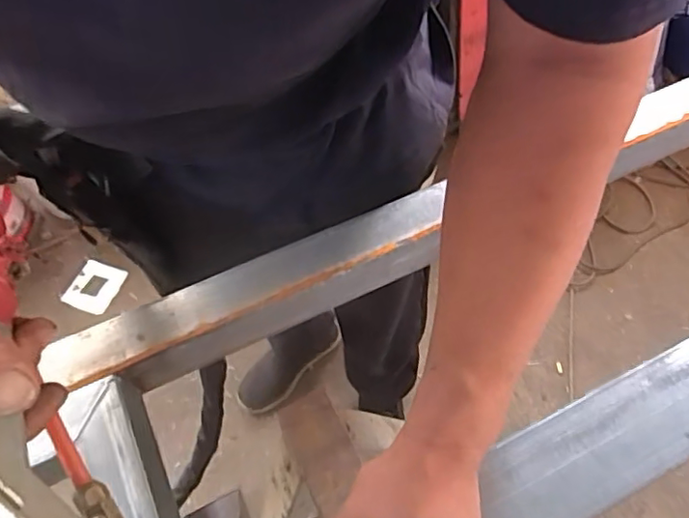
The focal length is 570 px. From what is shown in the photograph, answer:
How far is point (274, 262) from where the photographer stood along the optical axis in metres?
0.461

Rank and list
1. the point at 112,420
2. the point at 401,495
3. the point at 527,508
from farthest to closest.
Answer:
the point at 112,420 > the point at 527,508 > the point at 401,495

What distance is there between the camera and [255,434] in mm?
1219

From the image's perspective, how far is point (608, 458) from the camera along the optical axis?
37.1 cm

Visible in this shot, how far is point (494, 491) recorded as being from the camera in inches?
14.78

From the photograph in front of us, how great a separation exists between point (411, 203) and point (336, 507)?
25.9cm

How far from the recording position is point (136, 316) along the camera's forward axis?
455 mm

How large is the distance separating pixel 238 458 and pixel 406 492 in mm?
954

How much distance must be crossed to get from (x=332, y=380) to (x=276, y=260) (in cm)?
83.8

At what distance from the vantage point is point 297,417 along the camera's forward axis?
0.511 m

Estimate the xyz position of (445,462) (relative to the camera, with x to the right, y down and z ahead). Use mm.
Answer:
(59, 118, 313)

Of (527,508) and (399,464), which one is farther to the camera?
(527,508)

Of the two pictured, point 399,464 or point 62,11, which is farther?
point 399,464

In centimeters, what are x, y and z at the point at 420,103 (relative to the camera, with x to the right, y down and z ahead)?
(6.6, -12.3, 47.0)

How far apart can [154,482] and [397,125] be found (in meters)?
0.309

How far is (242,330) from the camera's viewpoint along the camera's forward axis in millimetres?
447

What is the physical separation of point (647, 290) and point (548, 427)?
105.3cm

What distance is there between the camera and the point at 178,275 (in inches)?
27.75

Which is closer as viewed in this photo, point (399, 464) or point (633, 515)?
point (399, 464)

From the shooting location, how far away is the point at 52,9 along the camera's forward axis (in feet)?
0.902

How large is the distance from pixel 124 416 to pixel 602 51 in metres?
0.368

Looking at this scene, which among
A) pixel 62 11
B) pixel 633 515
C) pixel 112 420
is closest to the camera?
pixel 62 11

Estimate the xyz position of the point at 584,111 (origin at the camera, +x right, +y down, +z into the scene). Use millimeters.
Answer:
(124, -75, 281)
